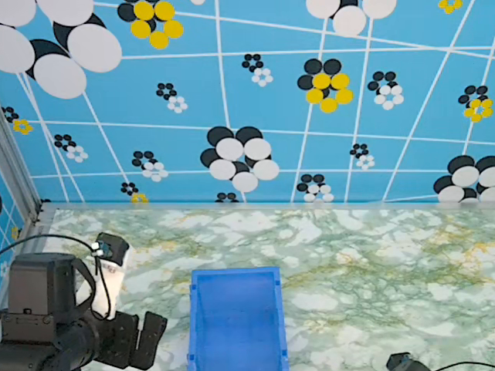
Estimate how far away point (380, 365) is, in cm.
98.8
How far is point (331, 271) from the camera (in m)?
1.116
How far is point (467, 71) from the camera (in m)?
1.024
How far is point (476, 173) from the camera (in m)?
1.206
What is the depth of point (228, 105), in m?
1.082
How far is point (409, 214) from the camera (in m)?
1.216
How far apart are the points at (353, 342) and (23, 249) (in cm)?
72.6
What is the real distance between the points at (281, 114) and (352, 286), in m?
0.360
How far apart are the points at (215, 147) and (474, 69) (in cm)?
50.9
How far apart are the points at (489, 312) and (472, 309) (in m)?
0.030
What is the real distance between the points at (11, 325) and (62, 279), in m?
0.062
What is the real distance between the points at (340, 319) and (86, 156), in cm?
61.7
